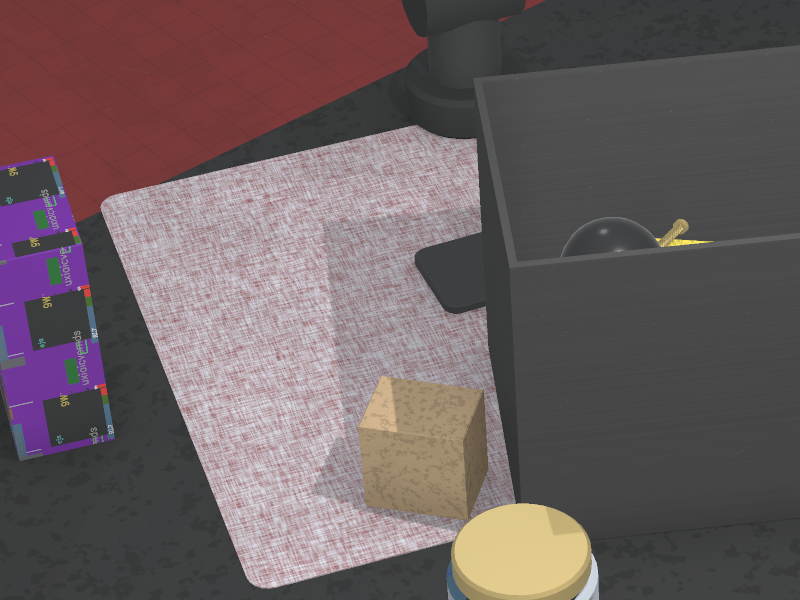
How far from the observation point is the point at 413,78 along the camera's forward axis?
6.924ft

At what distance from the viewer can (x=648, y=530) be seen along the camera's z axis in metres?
1.75

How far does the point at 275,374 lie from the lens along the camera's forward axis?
189.9 centimetres

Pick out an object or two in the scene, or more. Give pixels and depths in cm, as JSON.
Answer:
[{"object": "bolt", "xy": [674, 232], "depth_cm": 179.8}]

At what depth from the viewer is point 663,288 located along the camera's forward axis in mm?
1634

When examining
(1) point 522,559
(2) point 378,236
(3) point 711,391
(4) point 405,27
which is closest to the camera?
(1) point 522,559

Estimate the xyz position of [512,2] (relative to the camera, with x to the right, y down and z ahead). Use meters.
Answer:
(0.083, -0.218, 2.053)

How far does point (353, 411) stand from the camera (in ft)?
6.11

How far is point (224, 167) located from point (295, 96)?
1184 millimetres

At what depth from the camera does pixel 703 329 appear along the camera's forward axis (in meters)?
1.66

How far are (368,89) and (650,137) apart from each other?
0.41 metres

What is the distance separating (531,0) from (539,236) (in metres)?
1.59

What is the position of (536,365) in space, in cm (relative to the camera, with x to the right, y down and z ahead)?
(8.1, 3.9, 166.1)

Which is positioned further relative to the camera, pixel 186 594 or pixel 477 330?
pixel 477 330

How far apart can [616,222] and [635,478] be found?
158 millimetres

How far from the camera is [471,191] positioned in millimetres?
2051

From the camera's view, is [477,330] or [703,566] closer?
[703,566]

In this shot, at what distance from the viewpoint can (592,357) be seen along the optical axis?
166.1 cm
